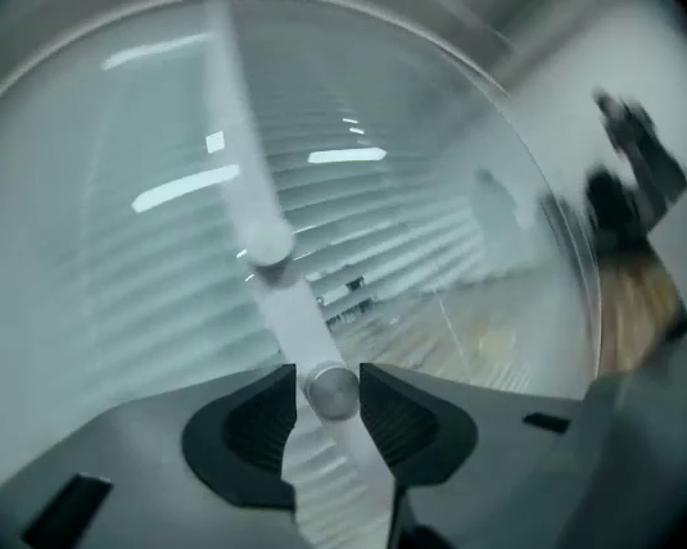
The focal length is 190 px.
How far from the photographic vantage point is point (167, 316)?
0.342 ft

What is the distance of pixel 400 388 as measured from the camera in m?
0.071

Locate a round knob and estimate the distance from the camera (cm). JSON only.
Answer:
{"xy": [330, 389], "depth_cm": 9.9}

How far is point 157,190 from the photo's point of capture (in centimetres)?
11.5

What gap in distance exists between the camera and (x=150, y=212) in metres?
0.110

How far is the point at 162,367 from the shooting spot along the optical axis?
94mm

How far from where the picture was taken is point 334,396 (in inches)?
3.87
